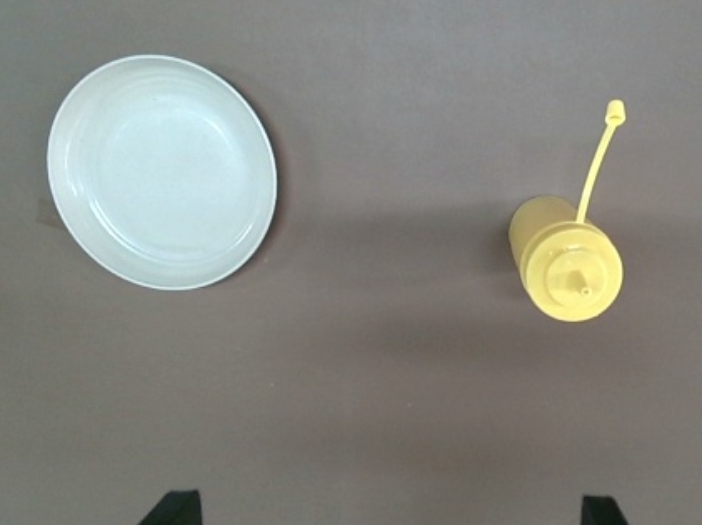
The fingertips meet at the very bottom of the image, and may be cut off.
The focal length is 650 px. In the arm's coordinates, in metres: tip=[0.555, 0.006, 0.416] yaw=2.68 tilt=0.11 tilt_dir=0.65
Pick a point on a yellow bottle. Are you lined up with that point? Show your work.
Yellow bottle: pixel (566, 260)
Spot straight below the gripper: (445, 242)
Gap right in the image ≈ 0.080 m
Gap up in the image ≈ 0.016 m, ignoring height (the point only appears below the landing spot because of the viewpoint)
Image right, in the arm's axes = (cos(yaw), sin(yaw)) = (cos(2.68), sin(2.68)) = (-0.895, 0.445)
Image up, in the arm's axes = (-sin(yaw), cos(yaw)) = (-0.445, -0.895)
Move = gap right × image right + gap up × image up = 0.080 × (-0.895, 0.445) + 0.016 × (-0.445, -0.895) = (-0.079, 0.021) m
Target = tip + move = (0.555, 0.006) + (-0.079, 0.021) = (0.476, 0.027) m
Length of the move = √((-0.079)² + 0.021²) = 0.082 m
Lined up (within 0.02 m)? 0.082 ≥ 0.02, so no
